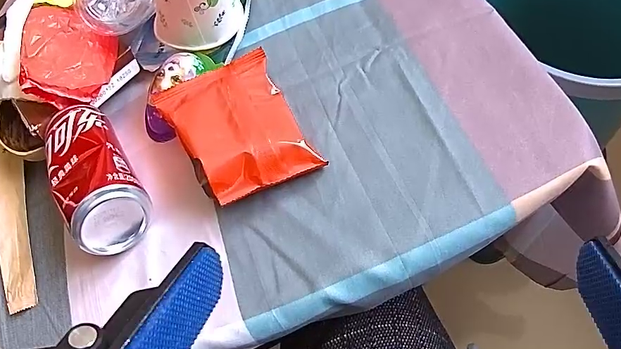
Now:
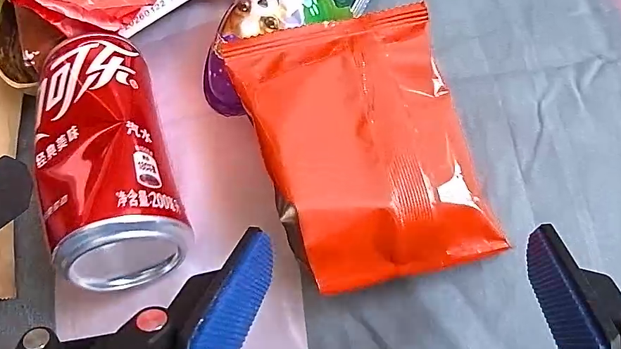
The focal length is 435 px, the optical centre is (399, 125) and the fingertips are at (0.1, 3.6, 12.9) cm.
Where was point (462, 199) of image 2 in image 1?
[292, 143]
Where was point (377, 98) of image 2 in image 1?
[237, 104]
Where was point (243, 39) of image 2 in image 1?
[163, 91]
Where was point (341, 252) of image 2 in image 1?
[229, 182]
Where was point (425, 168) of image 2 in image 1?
[268, 132]
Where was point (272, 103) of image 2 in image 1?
[183, 119]
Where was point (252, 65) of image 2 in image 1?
[170, 104]
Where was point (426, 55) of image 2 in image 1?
[264, 76]
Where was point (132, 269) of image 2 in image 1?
[118, 233]
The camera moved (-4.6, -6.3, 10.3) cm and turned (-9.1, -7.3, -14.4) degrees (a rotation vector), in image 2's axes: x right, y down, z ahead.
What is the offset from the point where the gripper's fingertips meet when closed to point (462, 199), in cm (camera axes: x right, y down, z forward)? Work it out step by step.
Same point in image 1: (292, 143)
Lens distortion: small
Corrected for the turn = (292, 143) rotated by (9.1, 7.3, 14.4) degrees = (356, 55)
Disparity in y = 55 - 199 = -144 px
Pixels from centre = 55 - 125 = -70 px
Depth = (focal length * move down - pixels from centre * move ahead) / disparity = (435 * (-6.3) - (-70) * 10.3) / (-144) = (-2740.5 - (-721)) / (-144) = -2019.5 / (-144) = 14.0 cm
Right of the camera = (x - centre x) * depth / focal length = (462 - 399) * 14.0 / 435 = 2.0 cm
Down from the camera = (y - centre y) * depth / focal length = (199 - 125) * 14.0 / 435 = 2.4 cm
From the fingertips = (right, down, depth) - fingertips = (2.0, 2.4, 14.0) - (0.1, 3.6, 12.9) = (1.9, -1.2, 1.1) cm
Would closing now pinch that exact spot? maybe
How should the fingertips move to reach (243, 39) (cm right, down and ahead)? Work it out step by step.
Same point in image 1: (163, 91)
Lens distortion: too large to triangulate
Depth by eye ≈ 14.6 cm
Right of the camera ≈ -5.6 cm
Down from the camera ≈ -3.1 cm
From the fingertips = (right, down, depth) - fingertips = (-5.6, -3.1, 14.6) - (0.1, 3.6, 12.9) = (-5.7, -6.7, 1.7) cm
Would closing now pinch that exact spot? no
